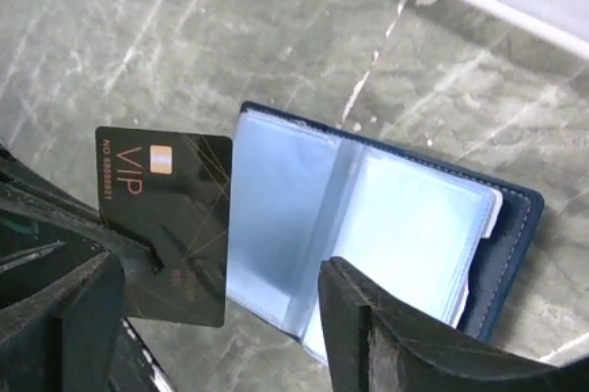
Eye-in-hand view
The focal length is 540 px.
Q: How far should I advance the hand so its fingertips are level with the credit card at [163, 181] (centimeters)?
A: Approx. 5.6 cm.
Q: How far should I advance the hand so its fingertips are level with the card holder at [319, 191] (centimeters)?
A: Approx. 7.4 cm.
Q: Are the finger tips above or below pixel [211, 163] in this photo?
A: Below.
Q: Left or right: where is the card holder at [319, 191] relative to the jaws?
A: Right.
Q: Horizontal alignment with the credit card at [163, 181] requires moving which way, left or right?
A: Left.
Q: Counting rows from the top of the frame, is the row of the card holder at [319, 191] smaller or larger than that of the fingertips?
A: Smaller.
